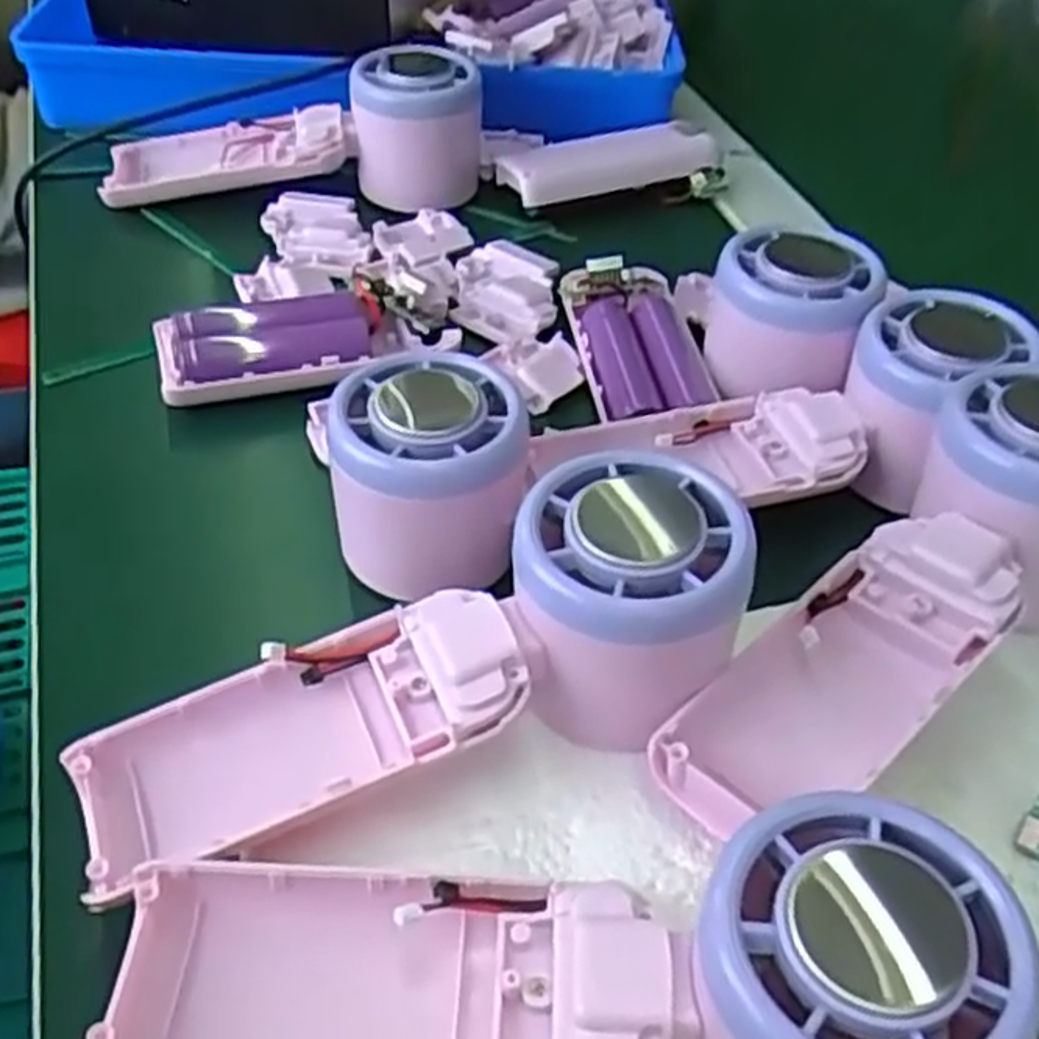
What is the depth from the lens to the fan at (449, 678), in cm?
26.3
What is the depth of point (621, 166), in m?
0.478
